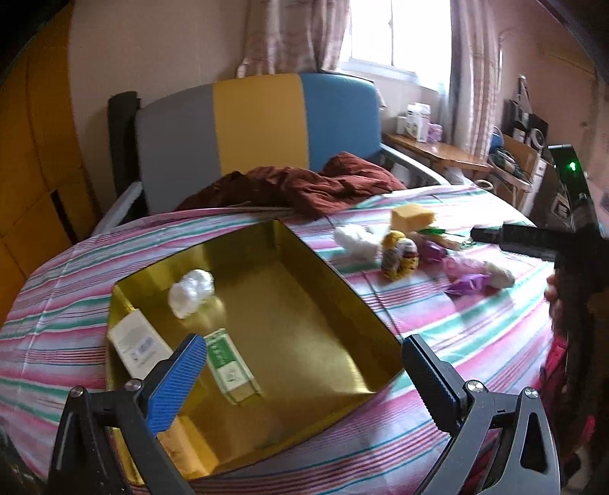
> Does the gap between the lens and point column 302, row 305 exceed 19 inches? (yes/no)
No.
> Is distance camera to point column 242, row 380 smaller than 3 inches? (yes/no)
No.
> Point column 423, row 97 is how far from the camera (inches)? Digits only.
44.4
> Which is closer to where the photo was taken from, point column 207, row 86 or point column 442, row 120?
point column 207, row 86
> Would you say point column 485, row 254 lies more than 6 inches from where the camera is? (yes/no)
Yes.
